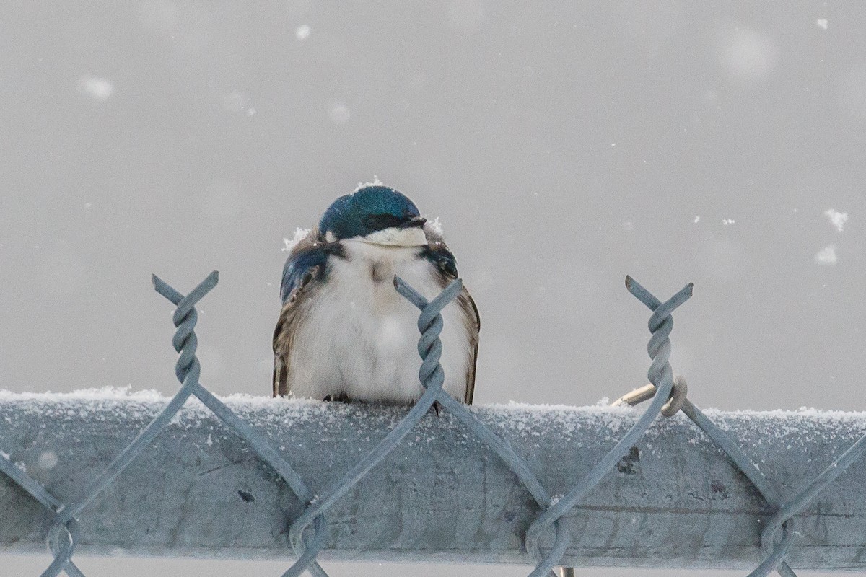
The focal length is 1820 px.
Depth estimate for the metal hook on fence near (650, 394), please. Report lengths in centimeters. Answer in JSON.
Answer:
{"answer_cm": 56.7}
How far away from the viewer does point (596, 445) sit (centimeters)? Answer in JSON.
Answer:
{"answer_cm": 54.0}
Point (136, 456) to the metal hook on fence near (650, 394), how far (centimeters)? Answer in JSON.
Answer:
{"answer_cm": 16.4}
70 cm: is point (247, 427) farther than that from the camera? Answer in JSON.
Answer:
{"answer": false}
